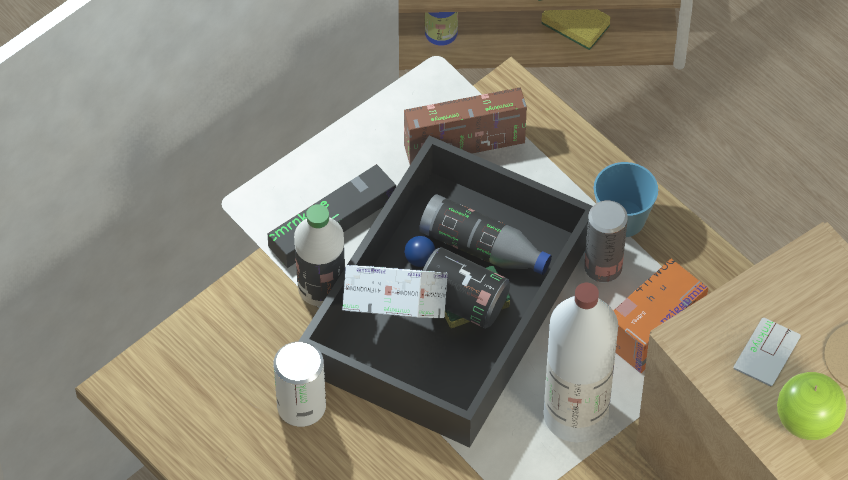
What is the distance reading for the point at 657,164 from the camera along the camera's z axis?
5269 millimetres

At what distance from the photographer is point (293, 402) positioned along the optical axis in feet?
12.847

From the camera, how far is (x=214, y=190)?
4.491 m

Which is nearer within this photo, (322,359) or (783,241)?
(322,359)

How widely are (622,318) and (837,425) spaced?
0.473 m

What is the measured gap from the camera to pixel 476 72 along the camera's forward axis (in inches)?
211.75

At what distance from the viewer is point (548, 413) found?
394.3 cm

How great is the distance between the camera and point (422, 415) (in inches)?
155.48

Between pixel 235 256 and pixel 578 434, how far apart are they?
92.6 cm

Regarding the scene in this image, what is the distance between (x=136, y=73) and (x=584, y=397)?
2.594ft

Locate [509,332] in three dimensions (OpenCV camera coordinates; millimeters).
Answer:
(117, 127, 4050)

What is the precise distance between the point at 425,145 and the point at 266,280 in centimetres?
29.2

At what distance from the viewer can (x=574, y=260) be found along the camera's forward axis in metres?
4.086

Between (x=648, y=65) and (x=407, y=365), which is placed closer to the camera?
(x=407, y=365)

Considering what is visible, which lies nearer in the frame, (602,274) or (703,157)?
(602,274)

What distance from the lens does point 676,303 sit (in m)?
3.991

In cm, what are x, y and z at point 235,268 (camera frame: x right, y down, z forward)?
(-26.2, 4.0, 411.1)

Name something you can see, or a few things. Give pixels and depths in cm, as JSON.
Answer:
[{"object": "box", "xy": [468, 122], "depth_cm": 414.6}, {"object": "bottle", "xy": [318, 254], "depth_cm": 396.7}]
